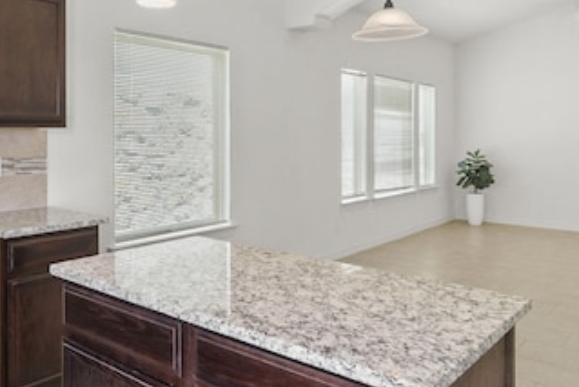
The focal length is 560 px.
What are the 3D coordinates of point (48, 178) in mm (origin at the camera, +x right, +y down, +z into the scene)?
(-1506, -91, 3352)

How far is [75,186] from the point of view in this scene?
351 centimetres

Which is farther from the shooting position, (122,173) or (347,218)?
(347,218)

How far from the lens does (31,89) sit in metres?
2.94

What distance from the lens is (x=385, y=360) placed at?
49.4 inches

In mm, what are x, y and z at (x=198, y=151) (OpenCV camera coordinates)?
(-759, -351, 4566)

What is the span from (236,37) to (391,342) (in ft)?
12.5

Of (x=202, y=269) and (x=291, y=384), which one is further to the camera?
(x=202, y=269)

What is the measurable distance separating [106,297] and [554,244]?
278 inches

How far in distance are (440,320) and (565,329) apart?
341 cm

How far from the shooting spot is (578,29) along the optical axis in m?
8.21

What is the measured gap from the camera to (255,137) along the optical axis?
501cm

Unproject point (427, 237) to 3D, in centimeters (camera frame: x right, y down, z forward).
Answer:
(181, 55, 796)

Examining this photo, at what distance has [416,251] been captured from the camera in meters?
6.99

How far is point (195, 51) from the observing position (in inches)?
175

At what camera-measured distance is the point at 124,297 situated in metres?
1.66

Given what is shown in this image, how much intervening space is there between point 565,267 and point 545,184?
8.74 ft

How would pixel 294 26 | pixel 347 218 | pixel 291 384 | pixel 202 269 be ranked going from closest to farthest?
1. pixel 291 384
2. pixel 202 269
3. pixel 294 26
4. pixel 347 218

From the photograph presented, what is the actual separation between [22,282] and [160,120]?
1.82 m

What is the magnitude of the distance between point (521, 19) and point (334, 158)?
4.41 m

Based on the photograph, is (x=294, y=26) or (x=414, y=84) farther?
(x=414, y=84)

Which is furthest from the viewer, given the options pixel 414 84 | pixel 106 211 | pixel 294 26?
pixel 414 84

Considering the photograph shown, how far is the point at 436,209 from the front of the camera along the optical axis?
29.1 feet
